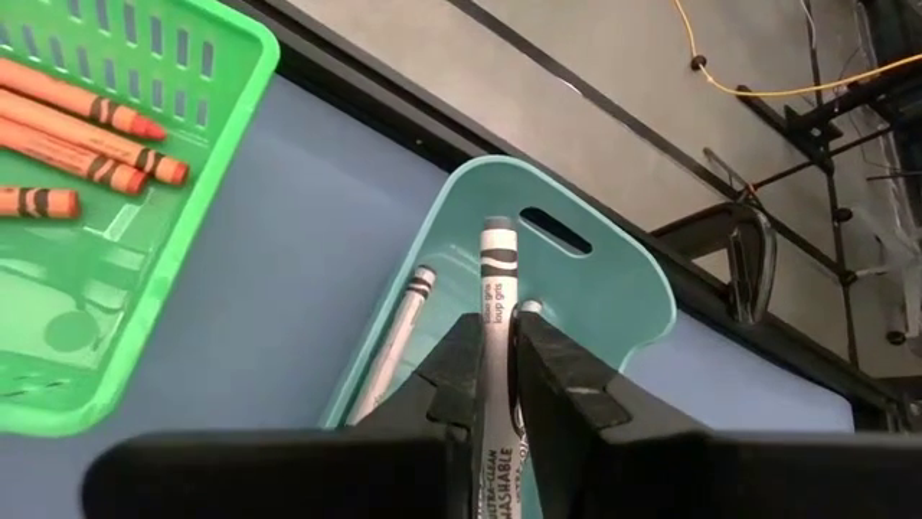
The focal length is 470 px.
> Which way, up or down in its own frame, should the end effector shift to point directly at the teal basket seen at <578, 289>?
down
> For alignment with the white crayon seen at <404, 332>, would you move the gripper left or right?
left
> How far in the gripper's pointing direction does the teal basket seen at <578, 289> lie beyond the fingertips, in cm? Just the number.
8.5
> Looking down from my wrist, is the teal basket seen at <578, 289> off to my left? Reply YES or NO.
NO
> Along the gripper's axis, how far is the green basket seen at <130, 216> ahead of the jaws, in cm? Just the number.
5.1
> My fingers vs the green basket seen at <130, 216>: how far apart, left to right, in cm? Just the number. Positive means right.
-11.8
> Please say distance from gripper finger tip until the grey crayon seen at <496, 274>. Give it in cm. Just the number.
1.6
